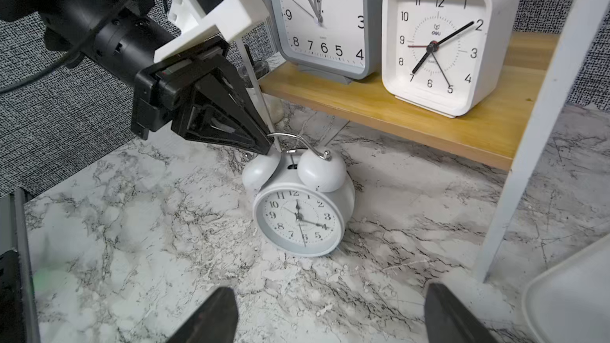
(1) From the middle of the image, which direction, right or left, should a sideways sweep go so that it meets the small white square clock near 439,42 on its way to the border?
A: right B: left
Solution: A: right
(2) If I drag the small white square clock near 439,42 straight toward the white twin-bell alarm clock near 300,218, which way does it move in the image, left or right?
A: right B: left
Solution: B: left
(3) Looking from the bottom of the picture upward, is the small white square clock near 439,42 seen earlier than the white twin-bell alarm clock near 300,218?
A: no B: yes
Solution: A: no
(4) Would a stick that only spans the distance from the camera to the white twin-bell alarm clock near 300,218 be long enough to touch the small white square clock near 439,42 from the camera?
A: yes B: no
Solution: A: yes
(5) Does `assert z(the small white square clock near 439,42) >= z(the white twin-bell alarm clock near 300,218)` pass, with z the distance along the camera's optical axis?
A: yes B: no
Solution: B: no
